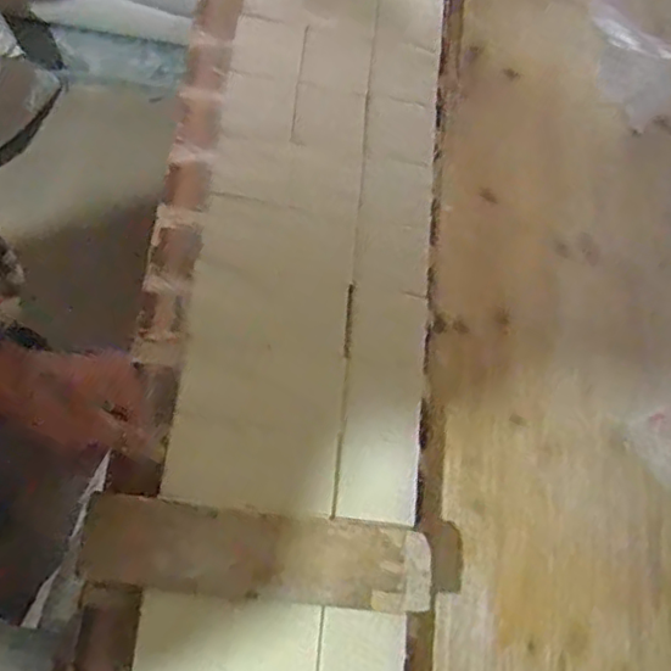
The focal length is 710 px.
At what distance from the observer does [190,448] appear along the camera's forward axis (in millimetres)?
587

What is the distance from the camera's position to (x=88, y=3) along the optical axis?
1313mm

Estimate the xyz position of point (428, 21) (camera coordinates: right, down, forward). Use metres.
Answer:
(0.095, -0.328, 0.716)

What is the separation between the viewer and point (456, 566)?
67.8 centimetres

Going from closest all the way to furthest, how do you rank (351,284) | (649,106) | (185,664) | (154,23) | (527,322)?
1. (185,664)
2. (351,284)
3. (527,322)
4. (649,106)
5. (154,23)

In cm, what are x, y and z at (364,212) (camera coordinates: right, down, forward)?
(2.6, -11.8, 66.5)

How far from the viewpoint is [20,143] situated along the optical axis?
1365 millimetres

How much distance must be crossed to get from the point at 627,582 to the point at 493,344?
0.249 metres

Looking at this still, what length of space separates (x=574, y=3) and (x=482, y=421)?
21.16 inches

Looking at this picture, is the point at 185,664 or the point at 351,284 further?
the point at 351,284

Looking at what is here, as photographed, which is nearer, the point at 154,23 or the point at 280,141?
the point at 280,141

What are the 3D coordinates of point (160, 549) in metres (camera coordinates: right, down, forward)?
(-0.140, 0.167, 0.570)

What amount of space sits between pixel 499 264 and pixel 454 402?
0.157 meters

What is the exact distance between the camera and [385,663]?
1.888ft

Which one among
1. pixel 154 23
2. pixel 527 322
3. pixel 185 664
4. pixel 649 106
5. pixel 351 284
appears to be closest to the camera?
pixel 185 664

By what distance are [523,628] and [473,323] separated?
286mm

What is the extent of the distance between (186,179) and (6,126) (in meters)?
0.879

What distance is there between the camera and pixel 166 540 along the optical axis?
57.2 cm

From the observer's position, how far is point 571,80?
81.6 cm

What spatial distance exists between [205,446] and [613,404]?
0.402 m

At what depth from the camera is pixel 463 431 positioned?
27.56 inches

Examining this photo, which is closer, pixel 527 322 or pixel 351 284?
pixel 351 284

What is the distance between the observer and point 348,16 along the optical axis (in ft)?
2.343
